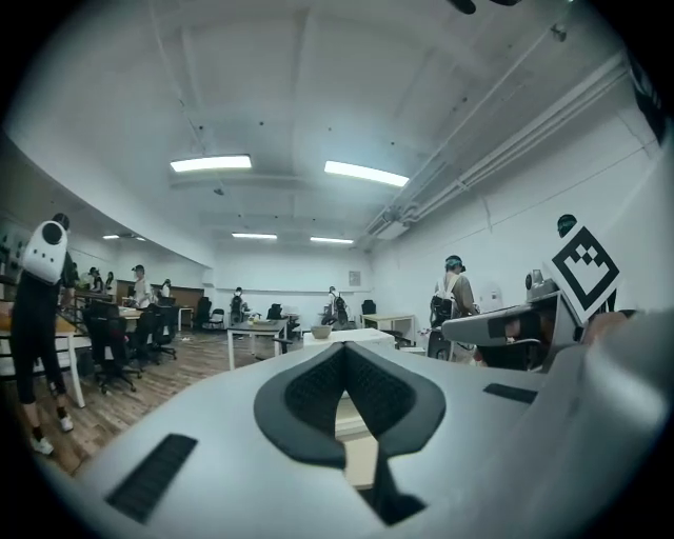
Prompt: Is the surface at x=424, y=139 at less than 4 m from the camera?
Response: Yes

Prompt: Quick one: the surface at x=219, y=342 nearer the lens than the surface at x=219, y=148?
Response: No

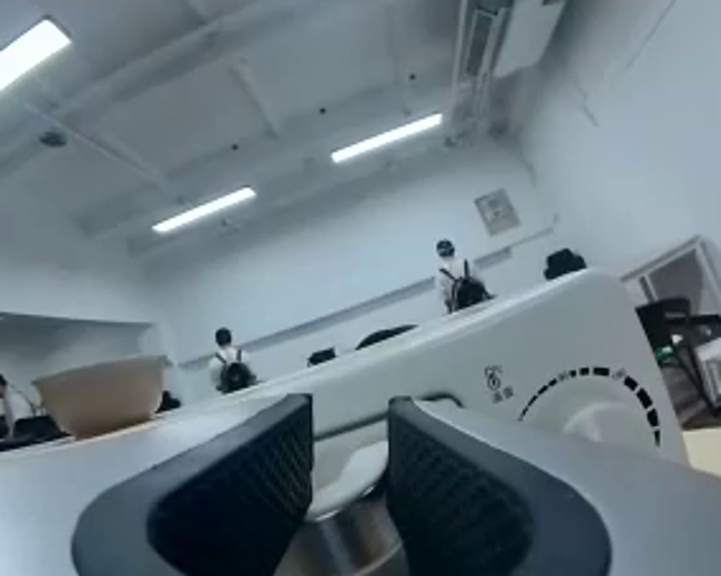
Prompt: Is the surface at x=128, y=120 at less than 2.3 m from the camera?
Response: No

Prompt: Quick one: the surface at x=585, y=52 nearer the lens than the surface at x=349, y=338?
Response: Yes

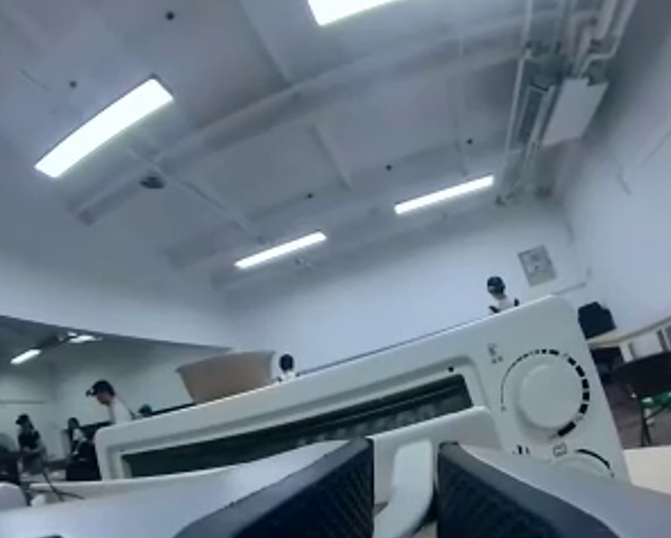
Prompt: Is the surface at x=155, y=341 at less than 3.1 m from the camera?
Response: No

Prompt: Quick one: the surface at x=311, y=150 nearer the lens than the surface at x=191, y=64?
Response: No

